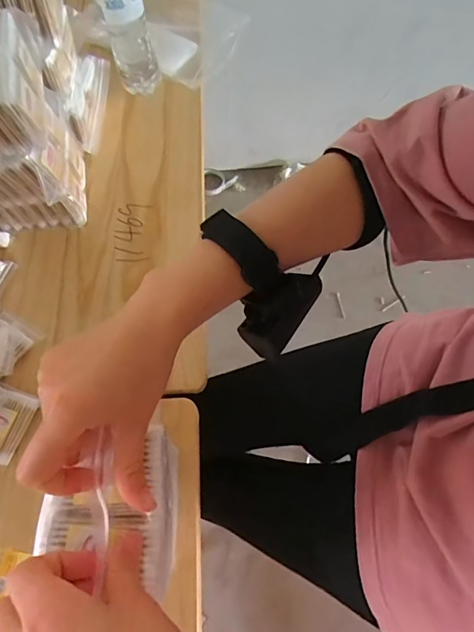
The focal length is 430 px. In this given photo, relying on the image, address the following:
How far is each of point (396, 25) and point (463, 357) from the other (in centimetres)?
69.1

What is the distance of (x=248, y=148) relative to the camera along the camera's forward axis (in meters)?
1.402

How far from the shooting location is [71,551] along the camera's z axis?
0.262m

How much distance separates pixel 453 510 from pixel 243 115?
114.4cm

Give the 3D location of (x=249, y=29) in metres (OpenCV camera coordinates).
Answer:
(0.026, -0.604, 0.887)

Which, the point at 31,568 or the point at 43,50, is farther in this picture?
the point at 43,50

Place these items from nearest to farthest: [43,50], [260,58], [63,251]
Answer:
1. [43,50]
2. [63,251]
3. [260,58]

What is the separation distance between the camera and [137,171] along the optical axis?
2.239ft

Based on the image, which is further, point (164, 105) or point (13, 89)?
point (164, 105)

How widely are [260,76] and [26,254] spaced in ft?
2.540

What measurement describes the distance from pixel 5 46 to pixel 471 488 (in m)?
0.587

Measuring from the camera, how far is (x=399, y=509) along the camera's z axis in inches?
16.52

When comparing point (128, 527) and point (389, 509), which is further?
point (389, 509)

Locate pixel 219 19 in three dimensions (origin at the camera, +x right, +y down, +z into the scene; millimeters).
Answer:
(-35, -598, 846)

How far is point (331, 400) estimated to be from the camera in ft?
1.879

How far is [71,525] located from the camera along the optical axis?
27.3cm

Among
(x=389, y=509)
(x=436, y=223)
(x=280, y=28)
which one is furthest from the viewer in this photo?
(x=280, y=28)

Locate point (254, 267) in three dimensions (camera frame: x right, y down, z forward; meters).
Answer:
(0.012, -0.034, 0.296)

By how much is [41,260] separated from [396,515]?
53.6 centimetres

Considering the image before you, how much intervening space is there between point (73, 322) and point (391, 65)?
96.9 cm

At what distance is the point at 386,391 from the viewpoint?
454 mm

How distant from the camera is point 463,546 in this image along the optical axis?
361 mm

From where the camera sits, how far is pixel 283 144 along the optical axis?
138.9 cm
